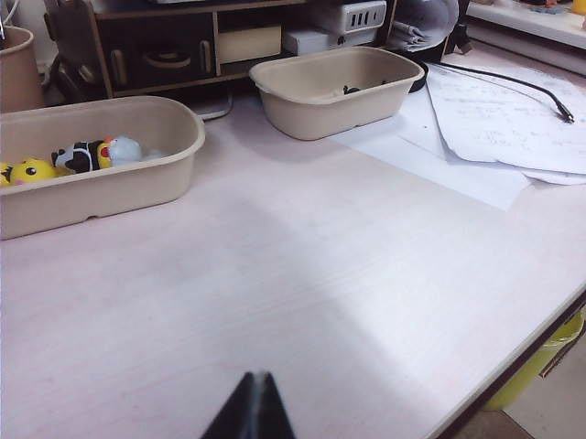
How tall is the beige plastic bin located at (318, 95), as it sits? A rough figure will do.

5 centimeters.

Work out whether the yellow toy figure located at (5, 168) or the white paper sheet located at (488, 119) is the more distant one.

The white paper sheet.

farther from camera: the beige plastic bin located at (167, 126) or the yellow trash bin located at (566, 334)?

The yellow trash bin.

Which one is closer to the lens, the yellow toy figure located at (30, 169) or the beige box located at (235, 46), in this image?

The yellow toy figure.

